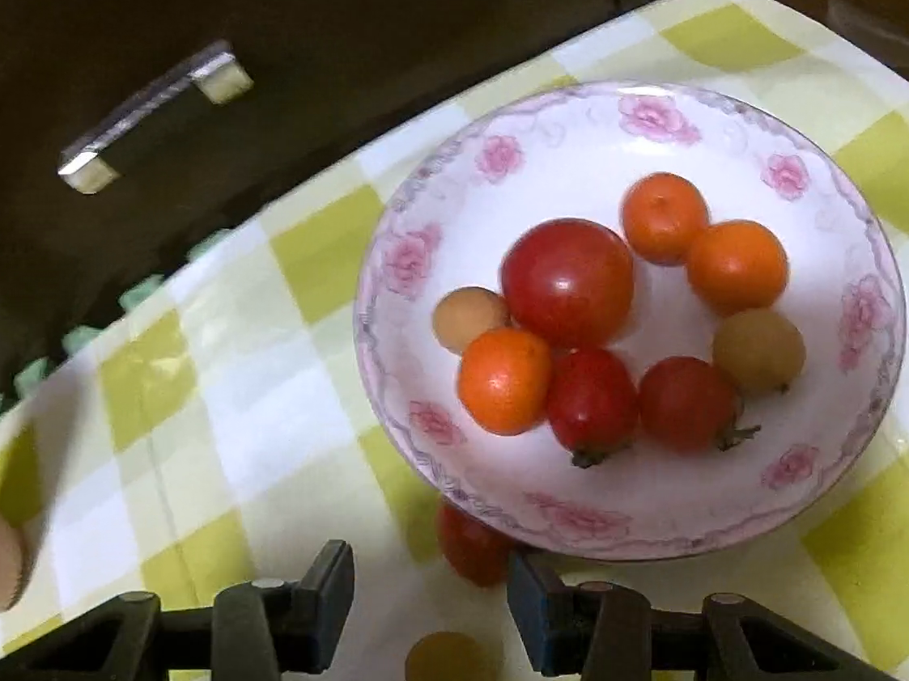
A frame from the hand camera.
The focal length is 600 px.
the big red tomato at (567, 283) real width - 4.2 centimetres
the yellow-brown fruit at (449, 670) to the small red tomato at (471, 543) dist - 4.5 centimetres
